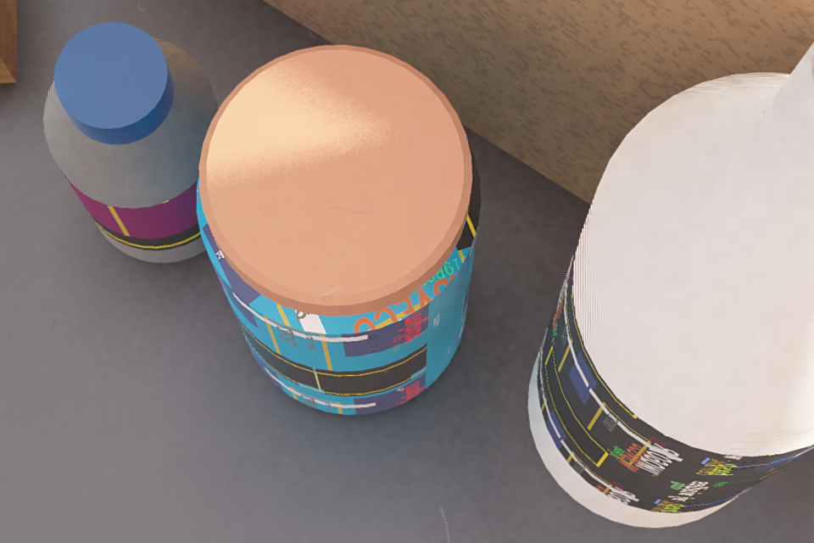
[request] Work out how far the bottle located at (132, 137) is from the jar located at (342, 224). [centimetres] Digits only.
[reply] 8.5
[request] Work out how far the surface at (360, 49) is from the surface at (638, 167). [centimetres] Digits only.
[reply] 9.7
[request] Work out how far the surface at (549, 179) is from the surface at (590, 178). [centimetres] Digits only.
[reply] 2.6
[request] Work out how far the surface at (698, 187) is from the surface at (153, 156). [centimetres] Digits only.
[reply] 19.6
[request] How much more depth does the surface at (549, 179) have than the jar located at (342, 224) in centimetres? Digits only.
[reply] 15.0
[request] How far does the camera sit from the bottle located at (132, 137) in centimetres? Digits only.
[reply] 44.9
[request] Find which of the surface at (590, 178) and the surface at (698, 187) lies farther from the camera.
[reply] surface at (590, 178)
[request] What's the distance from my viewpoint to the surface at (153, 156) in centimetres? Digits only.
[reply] 45.9
